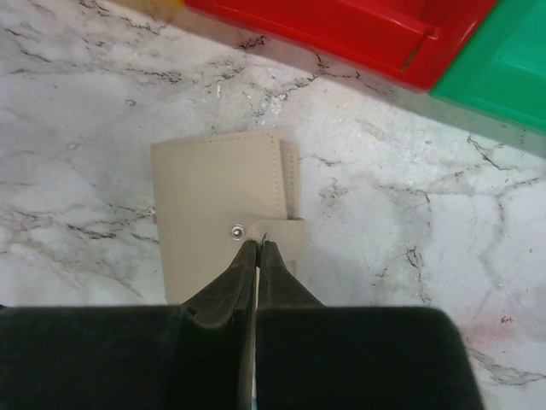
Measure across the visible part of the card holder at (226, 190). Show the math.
Physical span ≈ 8.2 cm
Edges: (157, 223), (298, 208)
Span in pixels = √((298 - 157)² + (223 - 208)²) = 142 px
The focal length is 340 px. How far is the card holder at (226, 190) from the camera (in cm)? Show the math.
Distance = focal length × physical span / span in pixels = 340 × 8.2 / 142 = 19.6 cm
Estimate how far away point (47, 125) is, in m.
0.194
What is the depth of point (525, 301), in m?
0.197
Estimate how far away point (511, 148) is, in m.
0.184
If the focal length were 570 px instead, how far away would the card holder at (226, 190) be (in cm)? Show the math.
Distance = focal length × physical span / span in pixels = 570 × 8.2 / 142 = 32.9 cm
